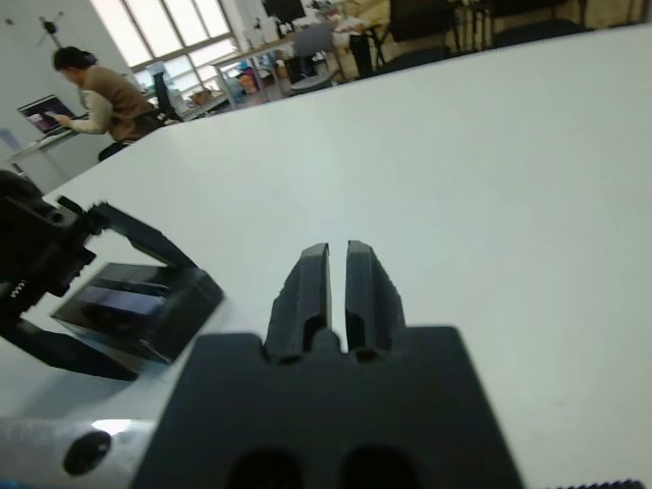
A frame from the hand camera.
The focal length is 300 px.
Measured from the camera, the closer of the person at [98, 92] and the spot at [85, 156] is the person at [98, 92].
The spot at [195, 33] is at a depth of four hundred thirty-one centimetres.
The estimated distance from the spot at [433, 145] to the person at [98, 92] is two hundred seventy-four centimetres.
The spot at [167, 253] sits nineteen centimetres from the camera.
The camera is separated from the spot at [221, 269] by twenty-three centimetres.
The distance from the spot at [85, 156] to the spot at [167, 253] is three hundred fifty-five centimetres.
From the camera, the spot at [281, 160] is more distant than the spot at [433, 145] by nine centimetres.
